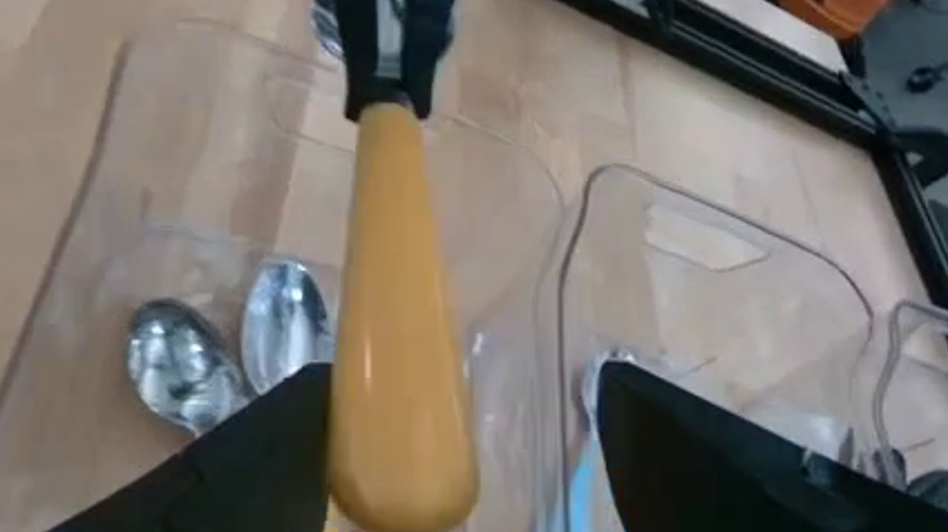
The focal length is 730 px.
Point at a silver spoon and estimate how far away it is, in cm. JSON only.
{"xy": [184, 374], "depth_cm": 28.4}
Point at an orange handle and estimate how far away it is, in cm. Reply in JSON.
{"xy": [403, 459], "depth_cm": 8.8}
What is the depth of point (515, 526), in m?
0.319
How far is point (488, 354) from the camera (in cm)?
36.2
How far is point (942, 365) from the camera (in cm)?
52.9
